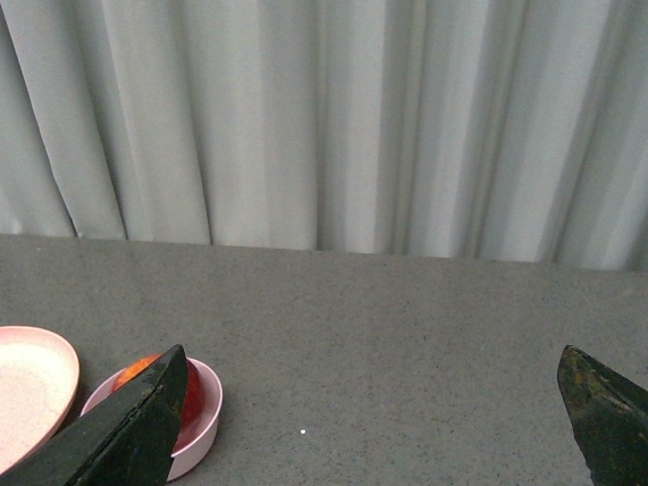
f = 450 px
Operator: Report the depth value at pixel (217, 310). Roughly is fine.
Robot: 0.60 m.
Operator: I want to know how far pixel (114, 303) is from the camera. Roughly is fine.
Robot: 0.61 m.
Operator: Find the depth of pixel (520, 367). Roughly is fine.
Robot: 0.50 m.
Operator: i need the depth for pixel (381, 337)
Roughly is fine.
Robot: 0.55 m.
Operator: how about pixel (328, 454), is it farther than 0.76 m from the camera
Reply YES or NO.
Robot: NO.
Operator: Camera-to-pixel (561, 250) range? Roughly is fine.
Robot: 0.76 m.
